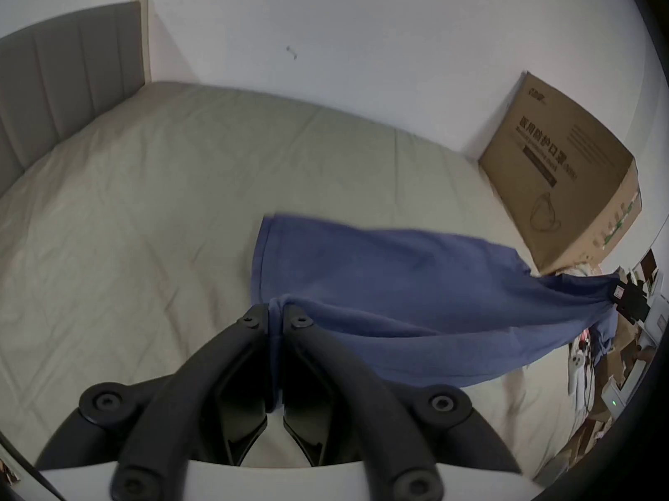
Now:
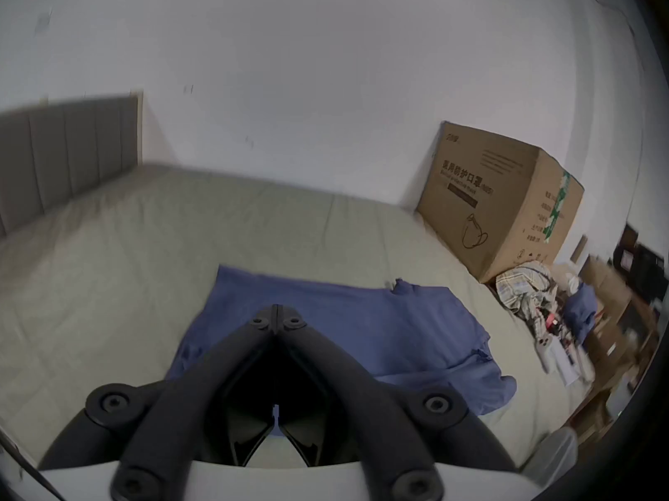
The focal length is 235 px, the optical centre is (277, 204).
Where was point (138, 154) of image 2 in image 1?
[145, 73]
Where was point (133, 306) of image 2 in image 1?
[132, 331]
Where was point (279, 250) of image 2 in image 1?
[345, 217]
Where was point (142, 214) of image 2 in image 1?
[144, 157]
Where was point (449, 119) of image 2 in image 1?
[533, 73]
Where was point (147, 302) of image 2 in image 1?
[154, 325]
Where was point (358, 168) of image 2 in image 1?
[425, 101]
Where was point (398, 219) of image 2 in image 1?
[466, 174]
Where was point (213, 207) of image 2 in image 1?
[246, 141]
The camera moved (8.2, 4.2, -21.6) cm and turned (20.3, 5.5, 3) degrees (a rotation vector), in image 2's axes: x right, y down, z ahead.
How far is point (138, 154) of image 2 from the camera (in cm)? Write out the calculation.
In image 1: (145, 73)
Lens distortion: too large to triangulate
Depth by eye ≈ 107.4 cm
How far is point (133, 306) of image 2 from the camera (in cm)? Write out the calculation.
In image 1: (132, 331)
Lens distortion: too large to triangulate
Depth by eye ≈ 35.3 cm
